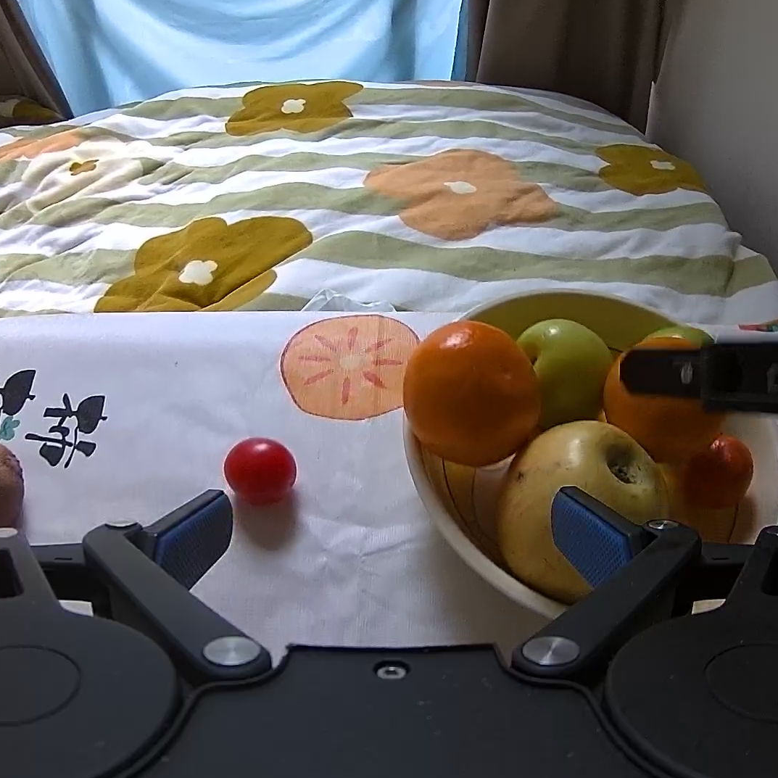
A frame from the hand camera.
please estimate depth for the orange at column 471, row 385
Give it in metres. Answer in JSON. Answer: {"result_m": 0.211}
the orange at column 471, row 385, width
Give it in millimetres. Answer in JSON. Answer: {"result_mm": 56}
